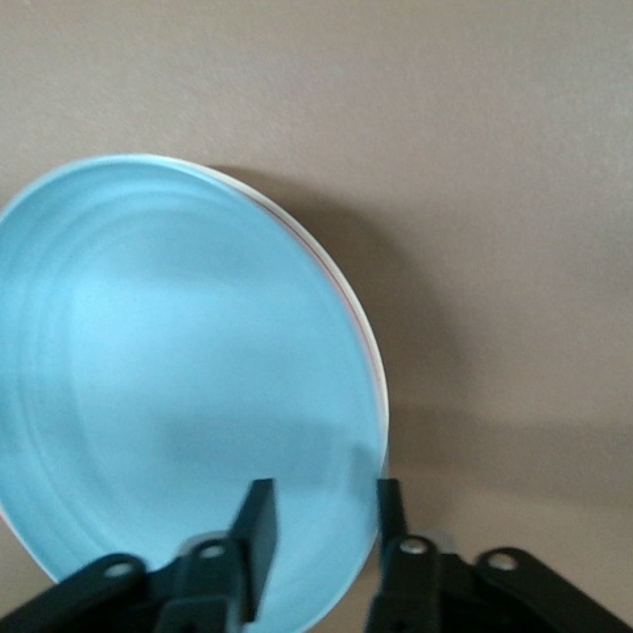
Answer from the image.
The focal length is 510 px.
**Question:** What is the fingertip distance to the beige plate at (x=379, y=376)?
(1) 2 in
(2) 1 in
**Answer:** 1

